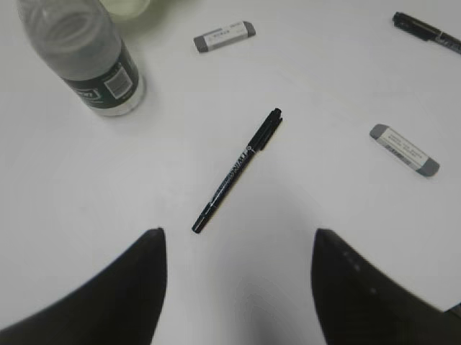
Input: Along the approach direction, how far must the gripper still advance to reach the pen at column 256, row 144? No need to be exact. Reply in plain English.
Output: Close to 21 centimeters.
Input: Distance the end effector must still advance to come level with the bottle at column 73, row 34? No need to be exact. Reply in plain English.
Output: That'd be 16 centimeters.
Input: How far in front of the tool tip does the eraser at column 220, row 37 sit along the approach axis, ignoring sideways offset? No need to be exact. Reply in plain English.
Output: 28 centimeters or so.
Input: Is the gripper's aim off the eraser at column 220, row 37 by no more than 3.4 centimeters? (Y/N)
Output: N
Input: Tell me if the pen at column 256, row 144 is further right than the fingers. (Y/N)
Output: Y
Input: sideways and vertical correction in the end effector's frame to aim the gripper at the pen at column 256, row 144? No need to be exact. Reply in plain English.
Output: Aligning the claw with the pen at column 256, row 144 in the gripper's own frame takes 2 centimeters to the right and 3 centimeters down.
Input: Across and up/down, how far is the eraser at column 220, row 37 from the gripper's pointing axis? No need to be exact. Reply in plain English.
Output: The gripper should go 2 centimeters to the left and 6 centimeters up.
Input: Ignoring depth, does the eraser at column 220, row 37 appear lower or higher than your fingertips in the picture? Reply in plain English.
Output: The eraser at column 220, row 37 is higher in the picture.
